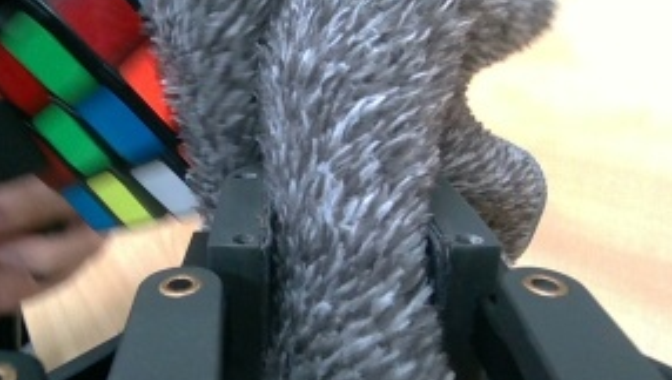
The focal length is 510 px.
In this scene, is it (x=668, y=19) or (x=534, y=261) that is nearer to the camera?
(x=534, y=261)

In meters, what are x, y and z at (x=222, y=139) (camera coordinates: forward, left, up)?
(0.091, 0.021, 0.009)

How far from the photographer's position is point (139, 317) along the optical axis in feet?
0.208

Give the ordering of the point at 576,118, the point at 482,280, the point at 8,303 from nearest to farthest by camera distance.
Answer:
the point at 482,280 → the point at 8,303 → the point at 576,118

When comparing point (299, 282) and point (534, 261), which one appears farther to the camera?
point (534, 261)

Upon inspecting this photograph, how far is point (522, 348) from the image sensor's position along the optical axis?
6.6cm

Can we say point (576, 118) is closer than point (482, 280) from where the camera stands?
No

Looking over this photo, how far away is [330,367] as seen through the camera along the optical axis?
0.248 ft

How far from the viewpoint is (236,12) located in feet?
0.267

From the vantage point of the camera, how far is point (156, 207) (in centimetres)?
11.8

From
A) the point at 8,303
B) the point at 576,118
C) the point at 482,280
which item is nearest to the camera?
the point at 482,280

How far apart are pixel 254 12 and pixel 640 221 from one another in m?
0.230

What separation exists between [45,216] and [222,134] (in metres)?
0.150

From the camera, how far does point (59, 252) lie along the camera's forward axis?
209mm

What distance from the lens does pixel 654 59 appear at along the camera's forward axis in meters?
0.328

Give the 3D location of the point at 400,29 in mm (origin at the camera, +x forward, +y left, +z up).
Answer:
(80, -10, 25)

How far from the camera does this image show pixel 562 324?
0.221 ft

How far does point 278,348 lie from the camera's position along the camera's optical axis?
7.9 centimetres

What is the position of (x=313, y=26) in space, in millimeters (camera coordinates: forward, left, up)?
(79, 4, 26)

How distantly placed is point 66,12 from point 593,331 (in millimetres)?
102

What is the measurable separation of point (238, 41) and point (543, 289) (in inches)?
2.38

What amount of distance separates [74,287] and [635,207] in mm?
381
